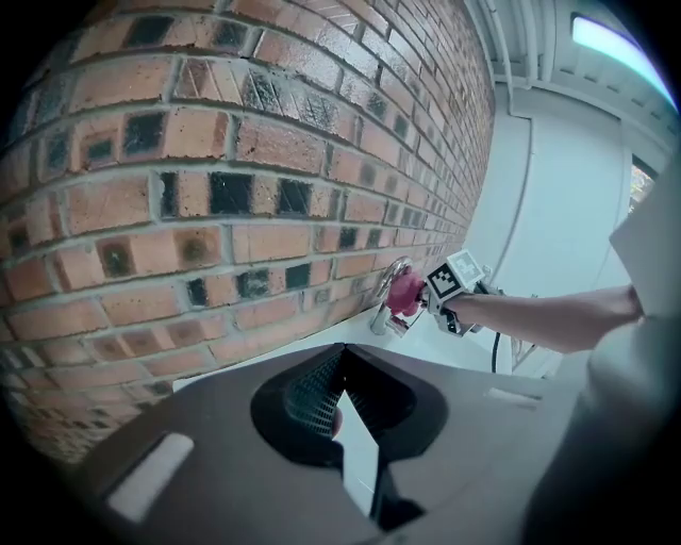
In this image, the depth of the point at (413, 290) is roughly 0.36 metres.
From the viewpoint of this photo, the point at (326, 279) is 0.31 metres away.
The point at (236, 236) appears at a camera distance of 0.17 metres.
